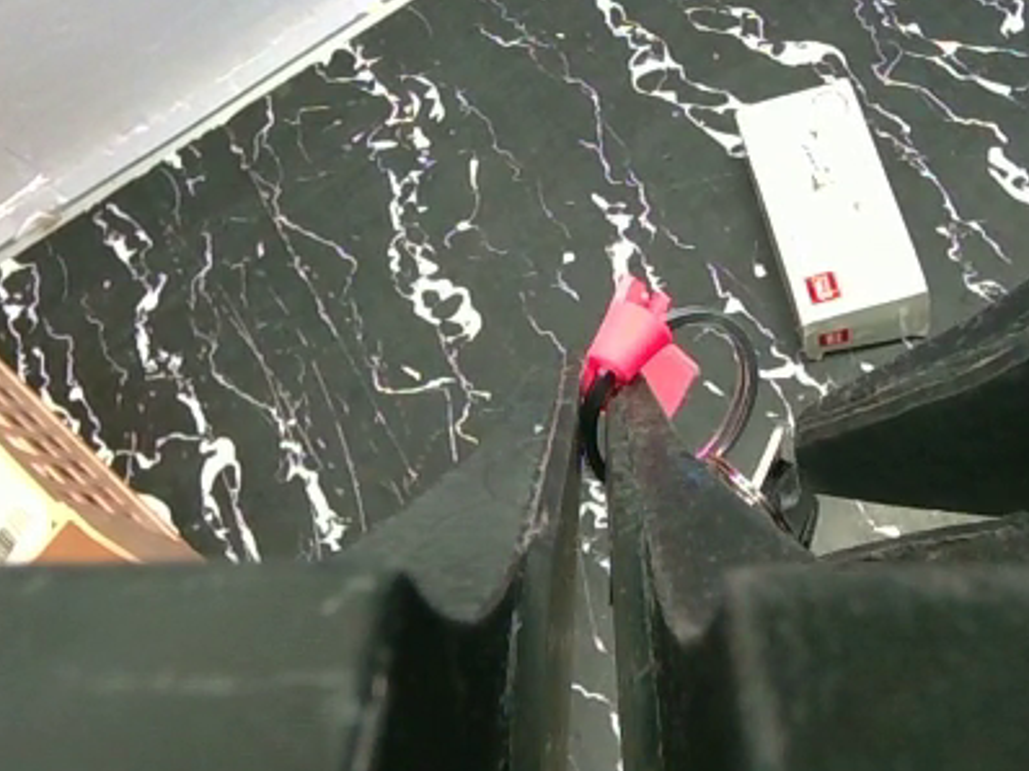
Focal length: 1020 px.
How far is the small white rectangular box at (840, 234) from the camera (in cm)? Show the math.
True size ≈ 11.6 cm
Edge pixels: (798, 93), (873, 344)
Size in pixels = √((873 − 798)² + (344 − 93)²) = 262 px
Depth = focal length × true size ÷ size in pixels = 1020 × 11.6 ÷ 262 = 45.2 cm
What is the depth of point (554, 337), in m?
0.47
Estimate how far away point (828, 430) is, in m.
0.15
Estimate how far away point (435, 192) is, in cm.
51.4
